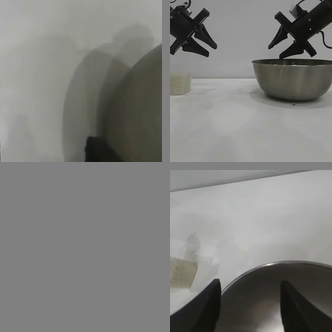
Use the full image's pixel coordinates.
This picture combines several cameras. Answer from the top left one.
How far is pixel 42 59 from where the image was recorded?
12.36 inches

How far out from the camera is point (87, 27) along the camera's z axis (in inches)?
14.36

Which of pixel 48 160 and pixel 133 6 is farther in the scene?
pixel 133 6

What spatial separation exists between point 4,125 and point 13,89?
0.031 metres

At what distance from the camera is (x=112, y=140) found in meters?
0.289

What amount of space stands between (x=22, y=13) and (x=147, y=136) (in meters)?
0.152

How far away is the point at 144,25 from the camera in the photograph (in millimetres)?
425

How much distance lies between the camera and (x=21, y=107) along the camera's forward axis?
286 millimetres

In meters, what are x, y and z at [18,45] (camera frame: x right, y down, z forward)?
(-0.053, -0.030, 0.303)

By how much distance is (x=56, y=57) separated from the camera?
1.067 ft

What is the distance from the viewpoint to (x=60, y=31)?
1.111ft

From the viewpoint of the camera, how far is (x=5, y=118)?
0.896ft

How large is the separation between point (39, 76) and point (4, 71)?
34 mm

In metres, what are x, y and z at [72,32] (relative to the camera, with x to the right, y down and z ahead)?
(-0.008, -0.046, 0.348)

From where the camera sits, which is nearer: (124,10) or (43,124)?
(43,124)
